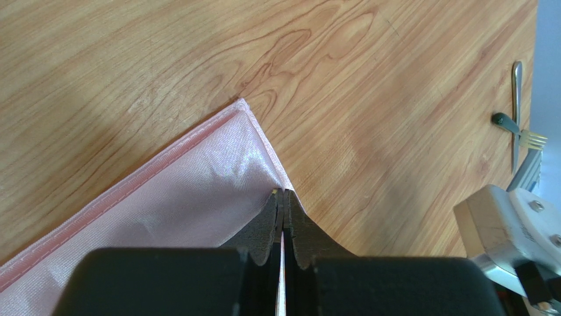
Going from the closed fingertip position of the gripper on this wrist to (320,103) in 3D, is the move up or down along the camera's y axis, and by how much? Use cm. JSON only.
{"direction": "up", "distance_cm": 5.1}

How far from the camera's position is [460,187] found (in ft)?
1.052

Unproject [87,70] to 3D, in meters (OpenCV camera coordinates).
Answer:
(-0.066, -0.030, 0.094)

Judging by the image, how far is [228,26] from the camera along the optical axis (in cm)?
11.9

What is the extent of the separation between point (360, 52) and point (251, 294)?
6.39 inches

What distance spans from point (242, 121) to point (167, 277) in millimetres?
107

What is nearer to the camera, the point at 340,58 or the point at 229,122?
the point at 229,122

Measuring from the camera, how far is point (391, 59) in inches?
7.52

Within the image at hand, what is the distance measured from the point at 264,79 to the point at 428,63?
153 mm

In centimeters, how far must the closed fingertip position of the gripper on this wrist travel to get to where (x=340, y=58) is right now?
8.5

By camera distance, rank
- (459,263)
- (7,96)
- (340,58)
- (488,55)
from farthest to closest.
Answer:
(488,55)
(340,58)
(7,96)
(459,263)

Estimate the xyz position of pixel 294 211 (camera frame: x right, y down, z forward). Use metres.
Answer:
(0.004, 0.020, 0.111)

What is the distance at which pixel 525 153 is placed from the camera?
46.0 centimetres

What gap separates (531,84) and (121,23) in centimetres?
50.4

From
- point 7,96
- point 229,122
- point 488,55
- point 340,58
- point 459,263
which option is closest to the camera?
point 459,263

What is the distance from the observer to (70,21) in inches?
3.48

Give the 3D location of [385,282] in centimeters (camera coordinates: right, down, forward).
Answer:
(1.1, 1.3, 3.1)

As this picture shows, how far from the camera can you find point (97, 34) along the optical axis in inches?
3.67

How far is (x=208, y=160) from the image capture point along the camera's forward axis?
4.99 inches

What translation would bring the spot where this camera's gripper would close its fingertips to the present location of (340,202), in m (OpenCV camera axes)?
(0.038, 0.009, 0.043)

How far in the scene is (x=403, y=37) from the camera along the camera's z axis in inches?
7.61

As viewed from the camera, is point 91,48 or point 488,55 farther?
point 488,55

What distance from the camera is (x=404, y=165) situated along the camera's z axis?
233 millimetres

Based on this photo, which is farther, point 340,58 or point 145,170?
point 340,58

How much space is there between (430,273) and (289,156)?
0.125m

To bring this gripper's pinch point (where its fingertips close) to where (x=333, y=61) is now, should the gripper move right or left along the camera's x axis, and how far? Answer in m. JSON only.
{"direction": "right", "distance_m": 0.028}

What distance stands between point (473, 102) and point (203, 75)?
285mm
